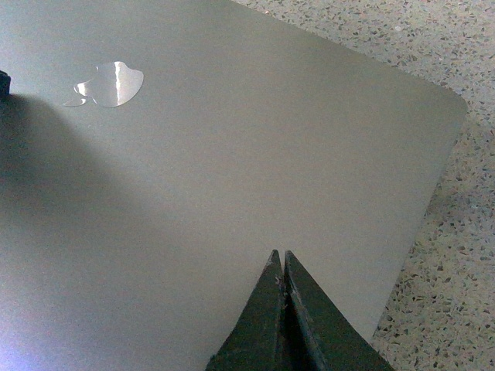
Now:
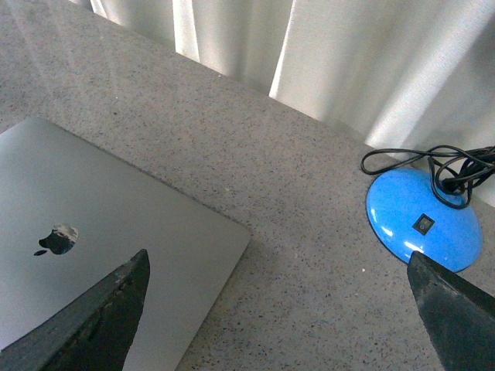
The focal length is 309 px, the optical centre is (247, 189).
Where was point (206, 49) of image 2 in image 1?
out of view
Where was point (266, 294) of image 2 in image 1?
[493, 219]
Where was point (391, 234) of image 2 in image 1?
out of view
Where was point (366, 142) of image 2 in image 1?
out of view
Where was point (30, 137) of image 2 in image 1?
out of view
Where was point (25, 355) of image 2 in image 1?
on the gripper
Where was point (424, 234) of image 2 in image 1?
out of view
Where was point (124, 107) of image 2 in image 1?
out of view
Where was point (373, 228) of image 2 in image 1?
out of view
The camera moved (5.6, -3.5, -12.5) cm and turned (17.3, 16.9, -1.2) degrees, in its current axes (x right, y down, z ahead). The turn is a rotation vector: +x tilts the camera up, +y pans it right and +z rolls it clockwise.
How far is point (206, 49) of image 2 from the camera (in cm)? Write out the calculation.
Match in image 1: out of view, so can't triangulate
Depth ≈ 45.7 cm
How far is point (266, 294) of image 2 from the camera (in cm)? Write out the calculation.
Match in image 1: (493, 219)
Lens distortion: small
With the camera's turn undone = (493, 219) rotated by (-17.3, -16.9, 1.2) degrees = (379, 310)
Disparity in x = 379 - 266 = 113 px
Pixels from centre = 379 - 247 = 132 px
Depth = (focal length * move right - pixels from centre * move ahead) / disparity = (309 * 5.6 - 132 * (-12.5)) / 113 = (1730.4 - (-1650)) / 113 = 3380.4 / 113 = 29.9 cm
